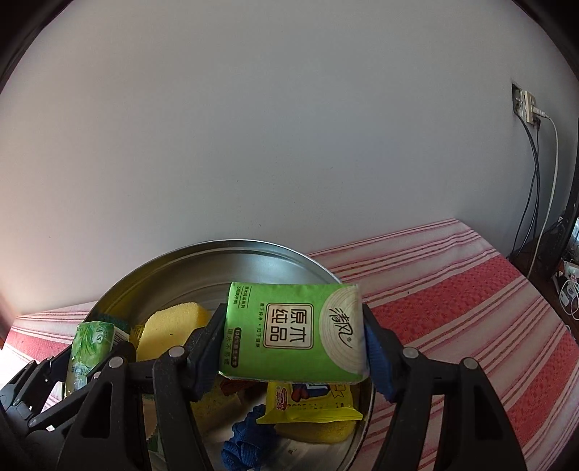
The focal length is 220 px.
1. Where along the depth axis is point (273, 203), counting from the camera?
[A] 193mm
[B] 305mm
B
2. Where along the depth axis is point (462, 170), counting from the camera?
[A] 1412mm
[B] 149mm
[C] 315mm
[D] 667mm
C
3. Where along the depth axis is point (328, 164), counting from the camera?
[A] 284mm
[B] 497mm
A
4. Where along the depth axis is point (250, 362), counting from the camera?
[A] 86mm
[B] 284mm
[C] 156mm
A
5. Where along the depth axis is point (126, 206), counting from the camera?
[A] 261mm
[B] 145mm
A
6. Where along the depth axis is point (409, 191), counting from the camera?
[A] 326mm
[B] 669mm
A
